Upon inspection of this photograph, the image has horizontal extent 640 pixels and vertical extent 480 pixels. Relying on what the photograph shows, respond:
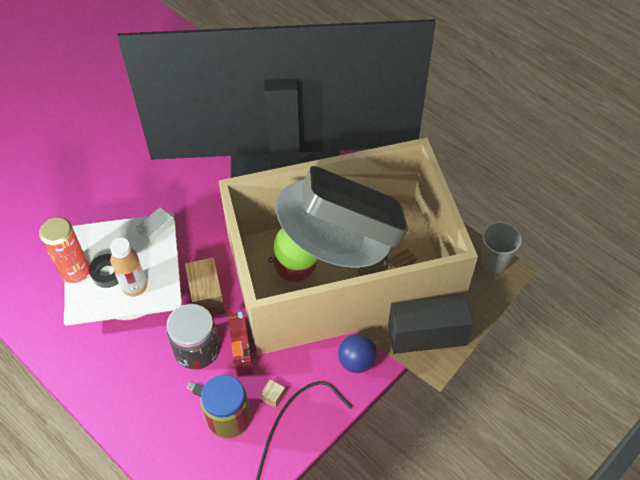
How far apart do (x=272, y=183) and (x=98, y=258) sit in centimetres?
33.0

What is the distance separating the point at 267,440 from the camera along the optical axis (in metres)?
1.398

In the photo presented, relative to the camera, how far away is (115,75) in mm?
1851

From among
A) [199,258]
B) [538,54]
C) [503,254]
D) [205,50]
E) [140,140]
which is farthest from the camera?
[538,54]

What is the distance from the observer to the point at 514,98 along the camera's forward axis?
8.590ft

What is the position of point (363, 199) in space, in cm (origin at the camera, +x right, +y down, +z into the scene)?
(7.6, -7.1, 149.7)

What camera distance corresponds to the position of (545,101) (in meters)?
2.611

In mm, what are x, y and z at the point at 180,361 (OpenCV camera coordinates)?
(-238, 207, 1455)

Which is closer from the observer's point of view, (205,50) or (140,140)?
(205,50)

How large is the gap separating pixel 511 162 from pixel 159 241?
1.294 meters

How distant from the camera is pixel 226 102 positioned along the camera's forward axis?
1.503 m

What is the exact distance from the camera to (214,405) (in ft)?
4.354

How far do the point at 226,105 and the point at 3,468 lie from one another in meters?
1.077

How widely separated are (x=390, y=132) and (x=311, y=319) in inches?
15.85

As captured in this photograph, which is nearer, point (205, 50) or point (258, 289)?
point (205, 50)

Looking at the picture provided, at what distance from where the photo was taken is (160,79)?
1.446 meters

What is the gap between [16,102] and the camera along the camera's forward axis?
1.809 m
